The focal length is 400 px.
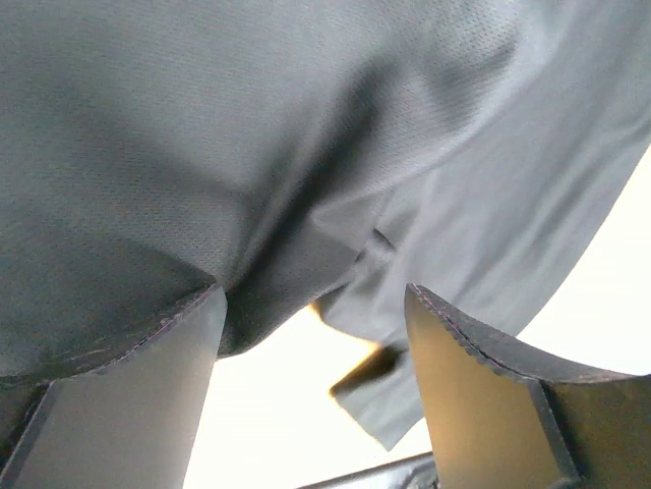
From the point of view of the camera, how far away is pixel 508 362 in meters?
0.078

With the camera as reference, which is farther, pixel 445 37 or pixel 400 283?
pixel 400 283

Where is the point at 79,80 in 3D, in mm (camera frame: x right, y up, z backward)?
(-59, 40, -93)

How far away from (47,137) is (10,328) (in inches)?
2.36

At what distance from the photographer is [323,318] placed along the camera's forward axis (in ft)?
0.645

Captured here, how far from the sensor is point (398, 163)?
6.03 inches

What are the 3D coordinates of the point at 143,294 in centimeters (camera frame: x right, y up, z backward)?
(-6.2, -1.5, -13.4)

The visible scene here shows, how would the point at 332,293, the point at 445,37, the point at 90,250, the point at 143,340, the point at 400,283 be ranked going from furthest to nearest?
the point at 400,283 → the point at 332,293 → the point at 445,37 → the point at 90,250 → the point at 143,340

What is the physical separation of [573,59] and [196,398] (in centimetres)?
23.3

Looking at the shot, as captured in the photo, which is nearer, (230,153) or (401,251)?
(230,153)

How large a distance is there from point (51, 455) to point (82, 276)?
0.070 meters

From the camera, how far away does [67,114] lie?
9.5 cm

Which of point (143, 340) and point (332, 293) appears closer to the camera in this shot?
point (143, 340)

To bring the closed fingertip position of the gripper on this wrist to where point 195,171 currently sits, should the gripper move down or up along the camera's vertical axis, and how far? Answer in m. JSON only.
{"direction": "up", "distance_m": 0.040}

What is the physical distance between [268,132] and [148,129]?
3.6 centimetres

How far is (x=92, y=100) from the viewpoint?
0.097m

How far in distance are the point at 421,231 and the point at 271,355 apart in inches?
3.86

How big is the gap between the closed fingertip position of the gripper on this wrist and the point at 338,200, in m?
0.037

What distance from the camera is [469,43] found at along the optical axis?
14.5 centimetres

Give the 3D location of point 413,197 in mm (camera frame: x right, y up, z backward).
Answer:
(40, 25, -187)

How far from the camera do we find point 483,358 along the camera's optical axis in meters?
0.081

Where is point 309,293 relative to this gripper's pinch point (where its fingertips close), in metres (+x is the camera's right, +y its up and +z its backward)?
(-0.002, -0.002, -0.019)

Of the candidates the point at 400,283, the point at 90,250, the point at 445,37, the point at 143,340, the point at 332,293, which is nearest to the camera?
the point at 143,340

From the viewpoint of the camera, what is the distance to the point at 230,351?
0.163 metres

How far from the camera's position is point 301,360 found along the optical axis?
21.0 cm

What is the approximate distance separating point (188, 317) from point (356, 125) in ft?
0.286

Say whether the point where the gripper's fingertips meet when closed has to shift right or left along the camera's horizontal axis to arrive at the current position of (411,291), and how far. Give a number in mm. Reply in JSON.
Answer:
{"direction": "right", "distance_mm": 36}
